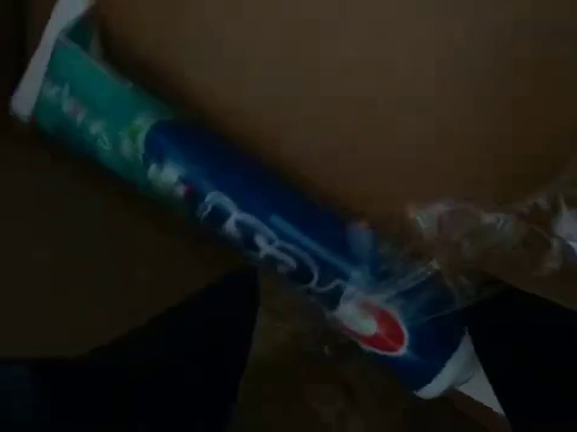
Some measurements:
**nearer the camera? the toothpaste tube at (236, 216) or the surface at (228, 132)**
The toothpaste tube at (236, 216).

